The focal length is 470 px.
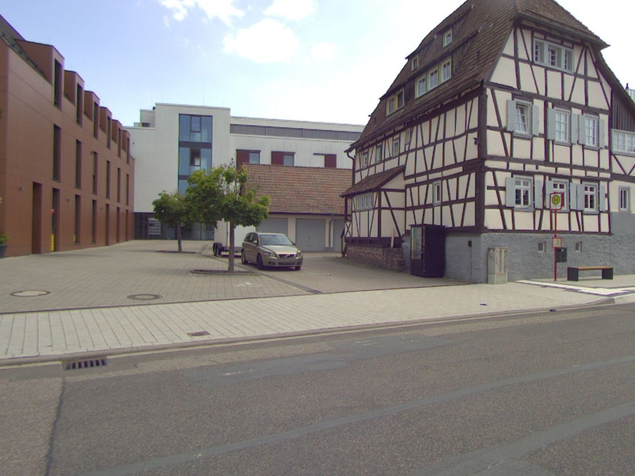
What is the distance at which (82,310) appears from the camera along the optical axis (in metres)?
8.75

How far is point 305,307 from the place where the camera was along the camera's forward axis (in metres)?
9.76

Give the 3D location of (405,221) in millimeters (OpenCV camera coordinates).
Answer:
(3941, -713, 20765)

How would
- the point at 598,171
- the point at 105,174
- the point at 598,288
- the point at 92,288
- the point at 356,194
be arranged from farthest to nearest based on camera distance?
the point at 105,174
the point at 356,194
the point at 598,171
the point at 598,288
the point at 92,288

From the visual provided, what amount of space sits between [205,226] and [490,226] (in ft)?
109

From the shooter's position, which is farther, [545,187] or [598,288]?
[545,187]

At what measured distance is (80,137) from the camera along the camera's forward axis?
2672 cm

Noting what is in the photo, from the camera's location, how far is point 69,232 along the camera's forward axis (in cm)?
2486

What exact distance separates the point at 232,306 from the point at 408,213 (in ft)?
41.4

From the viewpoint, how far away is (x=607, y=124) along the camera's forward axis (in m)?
19.1

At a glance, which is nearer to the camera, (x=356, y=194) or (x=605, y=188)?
(x=605, y=188)

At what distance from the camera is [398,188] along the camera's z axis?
21.0 metres

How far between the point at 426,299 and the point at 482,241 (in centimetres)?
558

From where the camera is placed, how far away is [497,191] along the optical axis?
53.1 ft

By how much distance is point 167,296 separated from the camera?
33.2ft

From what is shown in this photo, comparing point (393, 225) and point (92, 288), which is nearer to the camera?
point (92, 288)

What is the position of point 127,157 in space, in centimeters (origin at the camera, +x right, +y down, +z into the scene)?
(-1711, -704, 4248)

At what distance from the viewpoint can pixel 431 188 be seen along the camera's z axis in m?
18.7

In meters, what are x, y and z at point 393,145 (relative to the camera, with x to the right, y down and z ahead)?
(3.66, -4.22, 22.13)

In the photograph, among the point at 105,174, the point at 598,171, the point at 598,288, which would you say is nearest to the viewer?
the point at 598,288

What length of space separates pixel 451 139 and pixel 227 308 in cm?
1126

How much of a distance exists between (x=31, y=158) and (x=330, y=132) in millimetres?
33486

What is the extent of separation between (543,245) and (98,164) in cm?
2672
